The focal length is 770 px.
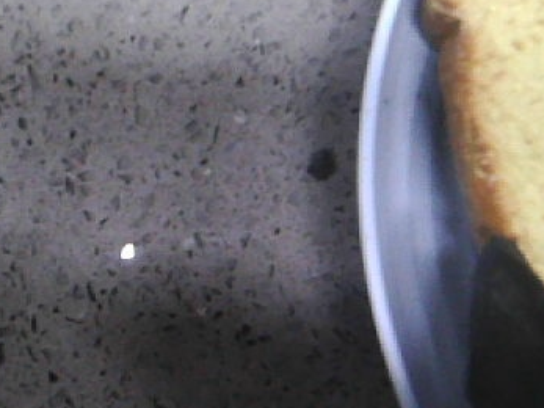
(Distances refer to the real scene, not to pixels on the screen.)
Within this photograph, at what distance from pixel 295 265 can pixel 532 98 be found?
0.058 metres

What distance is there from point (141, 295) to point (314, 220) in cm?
4.0

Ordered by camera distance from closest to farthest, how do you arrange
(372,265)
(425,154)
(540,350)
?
(540,350) → (372,265) → (425,154)

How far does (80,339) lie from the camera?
0.508 feet

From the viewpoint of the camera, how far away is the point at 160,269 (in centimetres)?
15.9

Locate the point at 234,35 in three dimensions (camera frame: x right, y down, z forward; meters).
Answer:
(-0.008, -0.037, 0.168)

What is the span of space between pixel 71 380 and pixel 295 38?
0.284ft

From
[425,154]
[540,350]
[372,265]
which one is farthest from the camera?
[425,154]

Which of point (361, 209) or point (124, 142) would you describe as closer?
point (361, 209)

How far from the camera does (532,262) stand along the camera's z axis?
0.136 metres

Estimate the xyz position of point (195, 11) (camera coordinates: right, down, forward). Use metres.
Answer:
(-0.017, -0.043, 0.167)

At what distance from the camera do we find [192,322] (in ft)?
0.521

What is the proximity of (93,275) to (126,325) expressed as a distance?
12 mm

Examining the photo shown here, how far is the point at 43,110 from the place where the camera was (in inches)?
6.28

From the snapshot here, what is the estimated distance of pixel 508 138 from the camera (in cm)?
14.0

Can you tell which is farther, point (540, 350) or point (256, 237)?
point (256, 237)

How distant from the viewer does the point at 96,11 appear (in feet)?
0.538

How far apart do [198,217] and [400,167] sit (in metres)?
0.043

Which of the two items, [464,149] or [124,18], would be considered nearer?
[464,149]

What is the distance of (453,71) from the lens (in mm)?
146

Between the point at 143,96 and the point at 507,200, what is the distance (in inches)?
3.02

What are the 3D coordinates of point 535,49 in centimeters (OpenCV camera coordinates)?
(4.8, -2.8, 14.3)

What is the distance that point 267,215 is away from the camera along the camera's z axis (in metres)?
0.164
